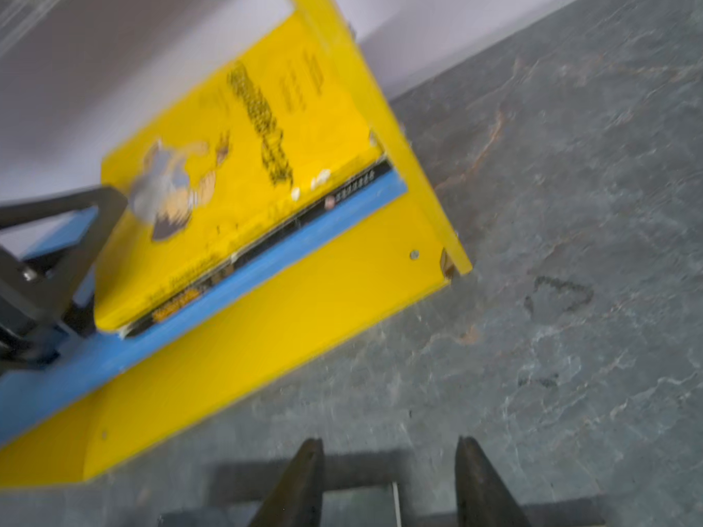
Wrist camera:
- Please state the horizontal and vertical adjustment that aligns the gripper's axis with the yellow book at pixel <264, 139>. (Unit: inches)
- Left 2.8in, up 2.1in
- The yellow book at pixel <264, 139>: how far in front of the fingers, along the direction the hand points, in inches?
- 6.2in
